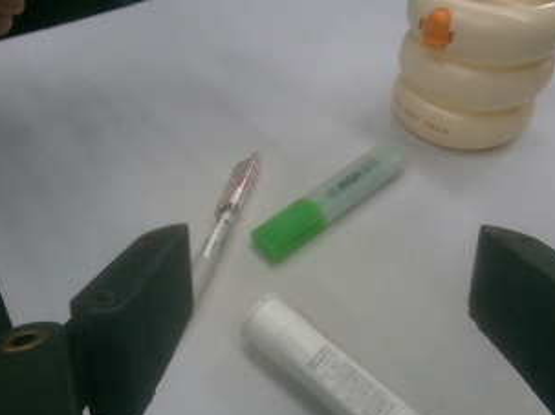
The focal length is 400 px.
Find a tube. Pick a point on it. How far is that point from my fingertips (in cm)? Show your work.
Where the fingertips would meet: at (325, 242), depth: about 11.2 cm
Tube: at (332, 366), depth: about 17.0 cm
Forward = object depth - fingertip depth = 17.0 - 11.2 = 5.8 cm
Right of the fingertips: about 0.7 cm
Down from the fingertips: about 5.7 cm
Distance = sqrt(forward^2 + right^2 + down^2) = sqrt(5.8^2 + 0.7^2 + 5.7^2) = 8.2 cm
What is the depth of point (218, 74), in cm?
36.6
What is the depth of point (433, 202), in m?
0.259
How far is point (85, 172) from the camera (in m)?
0.284
